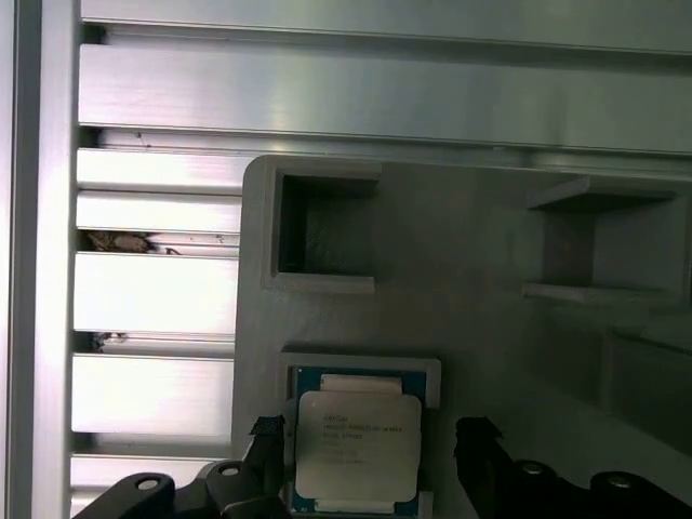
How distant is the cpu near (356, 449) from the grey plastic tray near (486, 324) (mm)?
66 mm
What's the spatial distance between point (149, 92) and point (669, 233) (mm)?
186 mm
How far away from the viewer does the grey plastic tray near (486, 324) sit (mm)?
163 mm
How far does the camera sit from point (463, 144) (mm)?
168 mm
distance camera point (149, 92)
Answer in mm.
163 mm
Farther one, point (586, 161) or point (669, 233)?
point (586, 161)
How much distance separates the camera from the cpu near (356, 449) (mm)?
147 mm
